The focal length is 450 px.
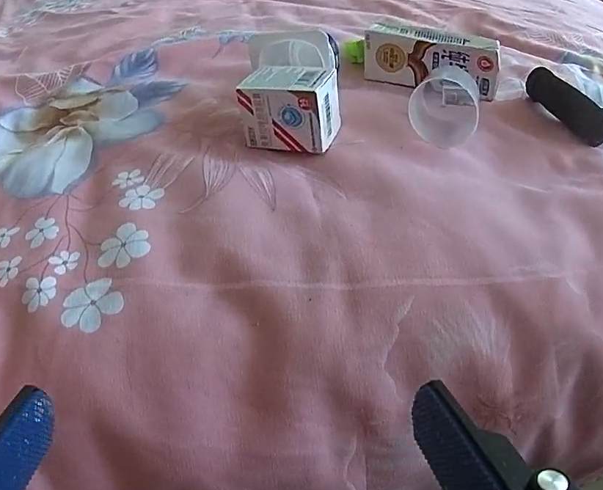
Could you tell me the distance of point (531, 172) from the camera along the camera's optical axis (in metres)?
0.278

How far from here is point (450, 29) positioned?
19.80 inches

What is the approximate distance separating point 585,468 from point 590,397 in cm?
7.6

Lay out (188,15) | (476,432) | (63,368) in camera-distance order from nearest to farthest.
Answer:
(476,432)
(63,368)
(188,15)

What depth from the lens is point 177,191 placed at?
0.254m

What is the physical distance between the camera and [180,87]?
36.0cm

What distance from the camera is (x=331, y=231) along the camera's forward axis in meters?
0.229

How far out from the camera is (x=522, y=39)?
1.533ft

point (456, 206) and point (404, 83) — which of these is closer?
point (456, 206)

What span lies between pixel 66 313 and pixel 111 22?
0.520 meters

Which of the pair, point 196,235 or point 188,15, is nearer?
point 196,235

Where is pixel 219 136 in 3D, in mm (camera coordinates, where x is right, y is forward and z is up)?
(-55, 302, 76)

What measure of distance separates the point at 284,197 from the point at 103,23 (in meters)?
0.496

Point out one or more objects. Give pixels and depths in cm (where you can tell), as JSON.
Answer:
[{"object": "clear plastic cup", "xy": [444, 111]}, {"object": "clear-capped bottle", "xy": [293, 52]}, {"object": "pink floral bed", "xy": [231, 305], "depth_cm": 20.3}, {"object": "long milk carton", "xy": [433, 59]}, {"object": "black roll", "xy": [568, 116], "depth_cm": 31.1}, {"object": "small red-and-white carton", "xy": [290, 116], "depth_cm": 27.3}]

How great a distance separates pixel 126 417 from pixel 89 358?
0.033m

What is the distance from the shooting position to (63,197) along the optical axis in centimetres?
25.6

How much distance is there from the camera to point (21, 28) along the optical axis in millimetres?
660

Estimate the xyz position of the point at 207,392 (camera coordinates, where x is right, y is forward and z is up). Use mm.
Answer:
(-40, 184, -64)
